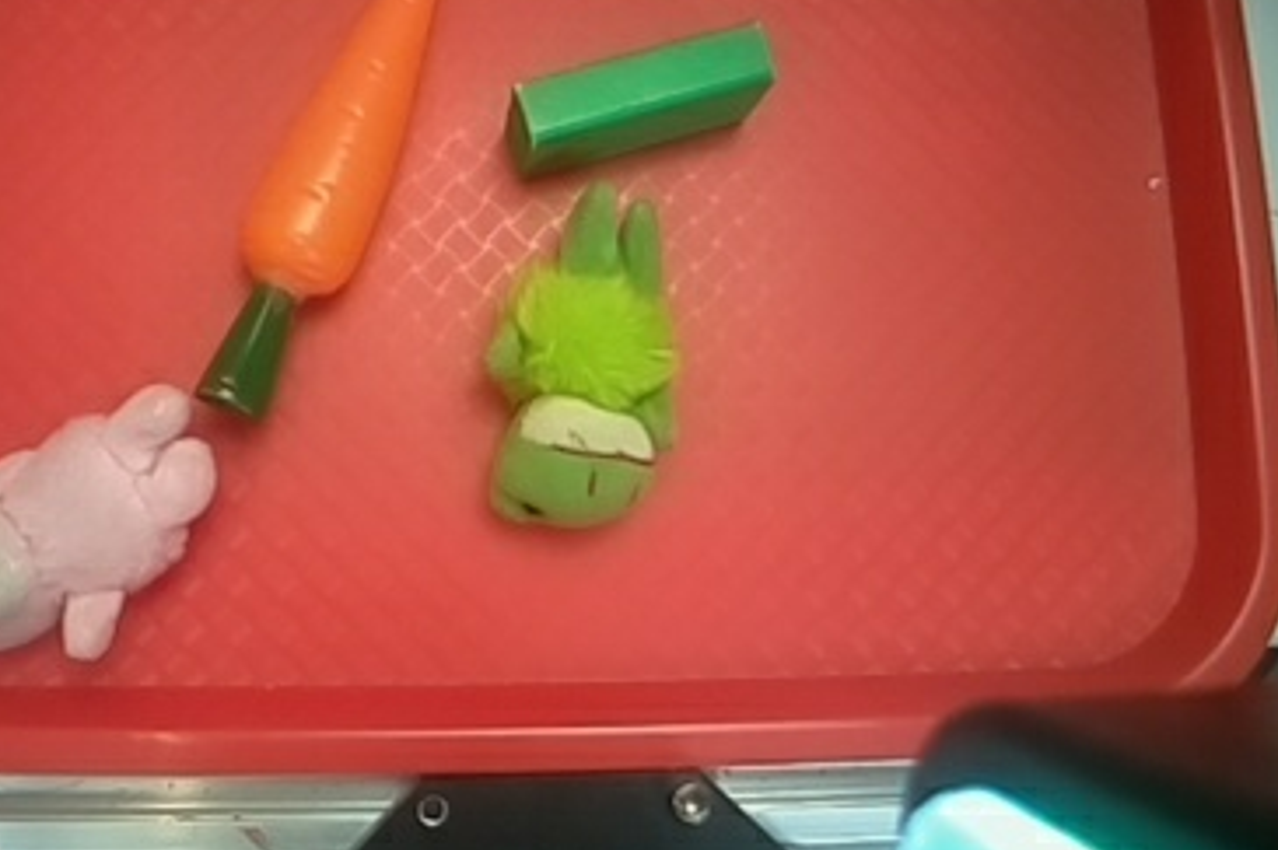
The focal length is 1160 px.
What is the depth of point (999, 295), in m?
0.30
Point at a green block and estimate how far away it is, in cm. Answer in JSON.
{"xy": [639, 96], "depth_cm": 28.5}
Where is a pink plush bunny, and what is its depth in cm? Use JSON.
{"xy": [26, 557], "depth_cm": 26.7}
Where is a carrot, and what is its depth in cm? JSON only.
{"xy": [348, 162], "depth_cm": 28.5}
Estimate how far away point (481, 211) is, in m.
0.30
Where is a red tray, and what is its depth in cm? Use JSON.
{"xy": [954, 571], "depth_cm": 29.9}
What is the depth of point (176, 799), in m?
0.29
